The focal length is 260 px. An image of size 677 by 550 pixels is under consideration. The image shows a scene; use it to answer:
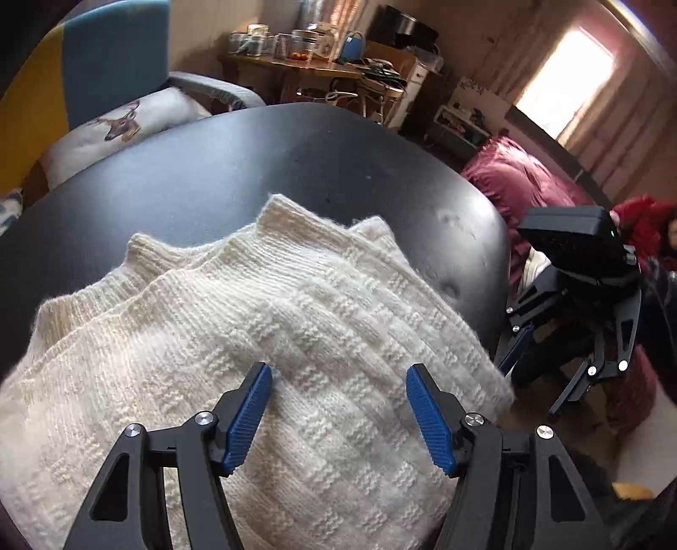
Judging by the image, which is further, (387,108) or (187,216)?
(387,108)

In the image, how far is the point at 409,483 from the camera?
103mm

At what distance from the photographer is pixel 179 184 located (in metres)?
0.243

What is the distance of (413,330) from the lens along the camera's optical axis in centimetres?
15.2

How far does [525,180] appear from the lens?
69.4 centimetres

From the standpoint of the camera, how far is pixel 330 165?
1.125 ft

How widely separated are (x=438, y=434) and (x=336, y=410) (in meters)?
0.055

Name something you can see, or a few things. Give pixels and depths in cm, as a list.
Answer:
- black desk (262,169): 29.5 cm
- folded cream sweater (303,317): 13.7 cm

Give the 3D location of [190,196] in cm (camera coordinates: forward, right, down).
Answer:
(23.8, -16.1, -10.9)

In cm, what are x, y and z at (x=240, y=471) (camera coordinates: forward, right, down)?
(9.0, -4.3, 7.8)

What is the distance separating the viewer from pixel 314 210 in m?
0.277

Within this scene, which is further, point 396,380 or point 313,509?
point 396,380

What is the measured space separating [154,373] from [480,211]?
533 mm

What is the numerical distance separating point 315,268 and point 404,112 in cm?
236.3

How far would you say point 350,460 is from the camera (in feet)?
0.338

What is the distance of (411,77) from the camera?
138.8cm

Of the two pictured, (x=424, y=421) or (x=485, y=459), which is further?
(x=424, y=421)

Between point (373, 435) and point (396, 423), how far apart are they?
15 mm
